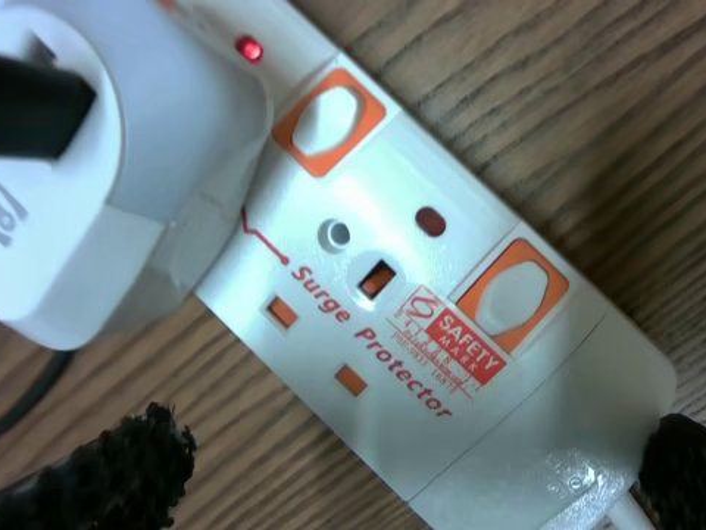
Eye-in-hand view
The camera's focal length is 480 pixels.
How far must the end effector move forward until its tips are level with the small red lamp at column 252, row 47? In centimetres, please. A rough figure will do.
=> 4
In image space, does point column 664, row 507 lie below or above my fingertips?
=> below
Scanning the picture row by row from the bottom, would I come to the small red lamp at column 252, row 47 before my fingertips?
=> no
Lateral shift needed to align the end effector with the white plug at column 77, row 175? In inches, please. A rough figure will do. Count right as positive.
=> -2
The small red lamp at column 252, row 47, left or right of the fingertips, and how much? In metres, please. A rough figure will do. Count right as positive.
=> -0.04
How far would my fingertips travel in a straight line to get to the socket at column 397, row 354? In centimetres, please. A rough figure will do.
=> 2
